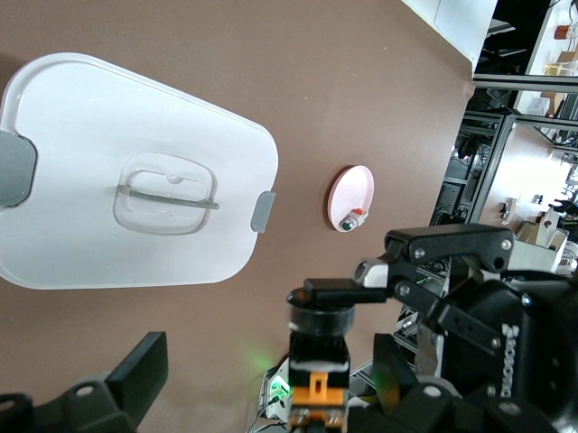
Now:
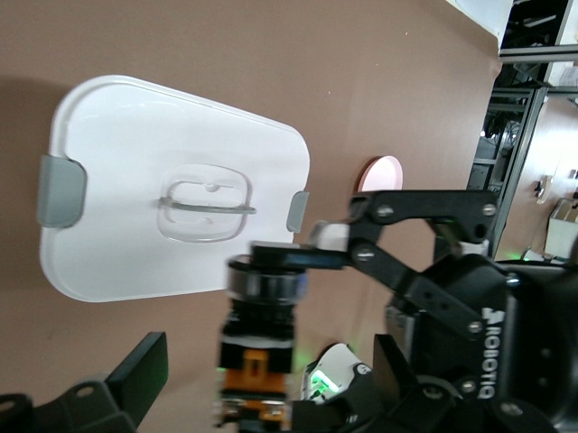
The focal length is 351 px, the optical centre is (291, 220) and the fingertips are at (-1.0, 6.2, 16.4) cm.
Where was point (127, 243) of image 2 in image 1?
[79, 229]
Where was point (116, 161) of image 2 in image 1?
[71, 142]
